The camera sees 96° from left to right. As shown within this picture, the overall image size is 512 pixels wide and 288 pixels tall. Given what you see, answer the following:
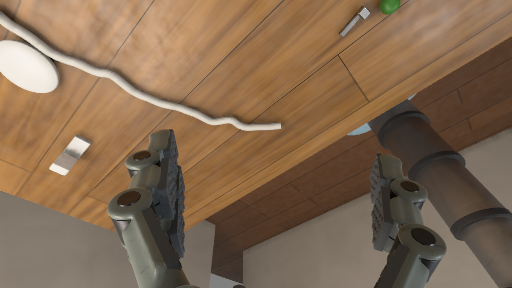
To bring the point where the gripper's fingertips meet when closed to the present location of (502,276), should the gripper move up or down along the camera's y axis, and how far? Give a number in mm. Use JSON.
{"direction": "down", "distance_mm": 247}

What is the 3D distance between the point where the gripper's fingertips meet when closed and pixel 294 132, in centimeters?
42.2

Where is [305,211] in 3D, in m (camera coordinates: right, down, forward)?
(0.451, 0.615, 2.113)

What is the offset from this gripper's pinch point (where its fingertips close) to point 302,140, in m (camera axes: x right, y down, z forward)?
(0.104, -0.020, 0.430)

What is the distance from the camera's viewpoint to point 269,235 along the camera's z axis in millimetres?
2380

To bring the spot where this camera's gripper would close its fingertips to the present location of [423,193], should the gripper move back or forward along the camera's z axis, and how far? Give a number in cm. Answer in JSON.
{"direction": "back", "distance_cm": 4.0}

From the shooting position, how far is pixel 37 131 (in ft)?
1.733

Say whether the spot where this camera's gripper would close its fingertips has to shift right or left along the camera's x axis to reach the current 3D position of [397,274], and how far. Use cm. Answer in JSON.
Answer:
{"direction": "right", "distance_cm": 3.4}

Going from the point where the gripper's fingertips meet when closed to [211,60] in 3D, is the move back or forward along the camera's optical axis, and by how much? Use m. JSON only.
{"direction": "forward", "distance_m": 0.291}

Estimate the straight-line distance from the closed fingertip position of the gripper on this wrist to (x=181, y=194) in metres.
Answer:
0.058

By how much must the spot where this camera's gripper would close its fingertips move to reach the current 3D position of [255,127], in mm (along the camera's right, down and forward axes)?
(-12, -49, 379)

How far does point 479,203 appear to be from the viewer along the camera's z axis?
0.521 metres

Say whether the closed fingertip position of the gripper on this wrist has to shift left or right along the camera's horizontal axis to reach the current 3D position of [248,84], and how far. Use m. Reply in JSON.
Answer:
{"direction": "left", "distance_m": 0.026}

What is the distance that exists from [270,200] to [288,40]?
1.704 m

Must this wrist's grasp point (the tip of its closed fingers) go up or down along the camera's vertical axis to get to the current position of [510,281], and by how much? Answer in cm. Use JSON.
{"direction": "down", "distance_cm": 24.9}

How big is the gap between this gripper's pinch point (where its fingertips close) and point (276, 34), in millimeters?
336

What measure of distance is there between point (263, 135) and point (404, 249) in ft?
1.585

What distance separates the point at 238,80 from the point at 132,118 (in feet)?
0.833

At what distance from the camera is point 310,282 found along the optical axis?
1.883 metres

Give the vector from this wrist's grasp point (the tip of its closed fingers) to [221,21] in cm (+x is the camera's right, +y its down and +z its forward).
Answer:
(-7.0, -21.9, 24.9)
